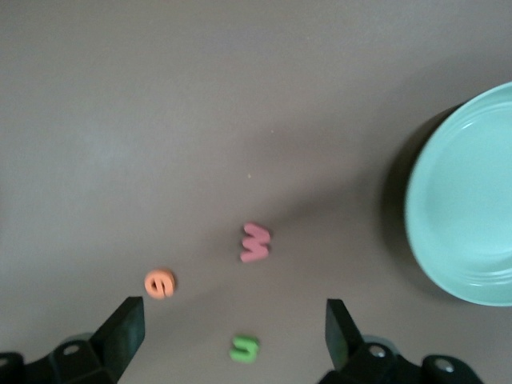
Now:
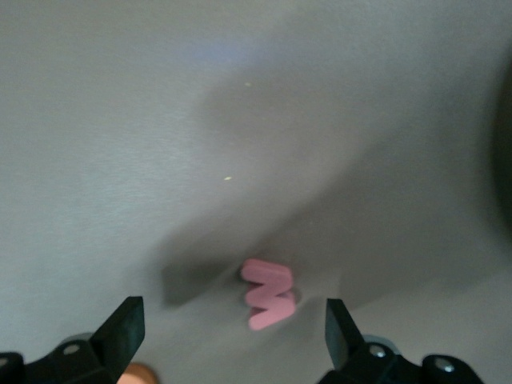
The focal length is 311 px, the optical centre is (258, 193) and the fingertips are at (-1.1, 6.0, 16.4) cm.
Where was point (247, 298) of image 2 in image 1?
[243, 243]
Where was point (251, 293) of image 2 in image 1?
[246, 240]
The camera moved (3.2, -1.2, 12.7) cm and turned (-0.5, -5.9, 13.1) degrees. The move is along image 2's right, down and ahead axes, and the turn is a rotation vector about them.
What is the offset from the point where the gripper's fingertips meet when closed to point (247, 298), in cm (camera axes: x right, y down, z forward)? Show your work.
Match in image 1: (243, 243)
Lens distortion: small
Without the rotation = (243, 243) rotated by (0.5, 5.9, -13.1) degrees = (286, 239)
Disparity in y = 239 - 298 = -59 px
Pixels from centre = 239 - 193 = 46 px
Depth = (focal length × move down - pixels from centre × move ahead) / disparity = (311 × (-1.2) - 46 × 12.7) / (-59) = (-373.2 - 584.2) / (-59) = -957.4 / (-59) = 16.2 cm
Right of the camera = (x - centre x) × depth / focal length = (247 - 258) × 16.2 / 311 = -0.6 cm
Down from the camera = (y - centre y) × depth / focal length = (298 - 193) × 16.2 / 311 = 5.5 cm
Offset = (right, down, depth) - fingertips = (-0.6, 5.5, 16.2) - (-1.1, 6.0, 16.4) = (0.5, -0.5, -0.2) cm
Would the fingertips close on that exact spot? yes
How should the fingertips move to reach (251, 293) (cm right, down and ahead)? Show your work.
Match in image 1: (246, 240)
Lens distortion: small
Without the rotation = (246, 240) rotated by (0.5, 5.9, -13.1) degrees = (288, 235)
Disparity in y = 235 - 293 = -58 px
Pixels from centre = 235 - 193 = 42 px
Depth = (focal length × move down - pixels from centre × move ahead) / disparity = (311 × (-1.2) - 42 × 12.7) / (-58) = (-373.2 - 533.4) / (-58) = -906.6 / (-58) = 15.6 cm
Right of the camera = (x - centre x) × depth / focal length = (251 - 258) × 15.6 / 311 = -0.4 cm
Down from the camera = (y - centre y) × depth / focal length = (293 - 193) × 15.6 / 311 = 5.0 cm
Offset = (right, down, depth) - fingertips = (-0.4, 5.0, 15.6) - (-1.1, 6.0, 16.4) = (0.7, -1.0, -0.8) cm
Would the fingertips close on that exact spot? yes
